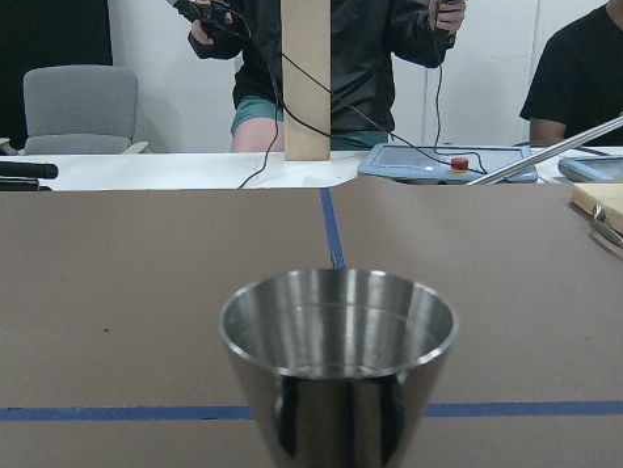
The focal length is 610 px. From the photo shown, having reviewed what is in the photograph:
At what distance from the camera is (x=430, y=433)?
272 millimetres

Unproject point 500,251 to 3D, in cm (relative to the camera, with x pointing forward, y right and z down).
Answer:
(48.0, 14.7, 1.3)

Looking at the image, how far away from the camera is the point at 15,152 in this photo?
7.271ft

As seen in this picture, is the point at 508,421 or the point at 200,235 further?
the point at 200,235

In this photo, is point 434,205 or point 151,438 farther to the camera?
point 434,205

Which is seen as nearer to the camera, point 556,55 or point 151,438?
point 151,438

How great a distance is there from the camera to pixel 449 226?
539mm

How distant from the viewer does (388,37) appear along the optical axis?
1.597 meters

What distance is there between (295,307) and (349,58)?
1502 mm

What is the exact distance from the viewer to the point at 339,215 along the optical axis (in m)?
0.570

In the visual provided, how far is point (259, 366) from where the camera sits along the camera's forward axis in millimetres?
105

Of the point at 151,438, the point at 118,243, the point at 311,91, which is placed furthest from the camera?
the point at 311,91

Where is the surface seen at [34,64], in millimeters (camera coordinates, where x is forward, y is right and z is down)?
(2255, -1034, -632)

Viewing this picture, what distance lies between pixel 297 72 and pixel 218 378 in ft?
3.216

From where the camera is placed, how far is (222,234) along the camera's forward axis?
0.526m

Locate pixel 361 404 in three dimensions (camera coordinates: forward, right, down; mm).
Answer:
(106, 9, 30)

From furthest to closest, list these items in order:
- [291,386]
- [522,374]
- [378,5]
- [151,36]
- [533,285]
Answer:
[151,36] → [378,5] → [533,285] → [522,374] → [291,386]

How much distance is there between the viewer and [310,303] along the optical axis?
5.71 inches

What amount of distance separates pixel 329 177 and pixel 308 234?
0.620 m

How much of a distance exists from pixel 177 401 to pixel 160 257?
198 millimetres

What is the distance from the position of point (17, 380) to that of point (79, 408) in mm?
47

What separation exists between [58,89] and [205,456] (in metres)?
2.218

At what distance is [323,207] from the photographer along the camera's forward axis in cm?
59.4
